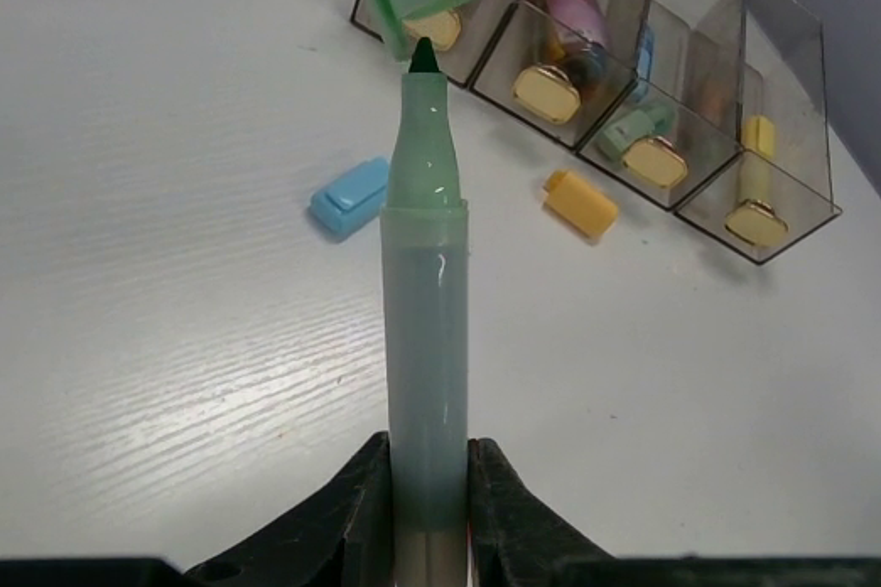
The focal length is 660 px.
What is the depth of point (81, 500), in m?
0.231
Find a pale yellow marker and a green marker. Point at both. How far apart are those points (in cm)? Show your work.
Pale yellow marker: at (753, 220), depth ≈ 41.4 cm
Green marker: at (424, 216), depth ≈ 10.1 cm
Difference in the image plane ≈ 20.4 cm
Depth difference = 41.4 - 10.1 = 31.3 cm
Distance = sqrt(difference in the image plane^2 + depth difference^2) = sqrt(20.4^2 + 31.3^2) = 37.4 cm
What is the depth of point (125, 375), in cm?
25.4
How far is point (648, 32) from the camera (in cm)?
50.4
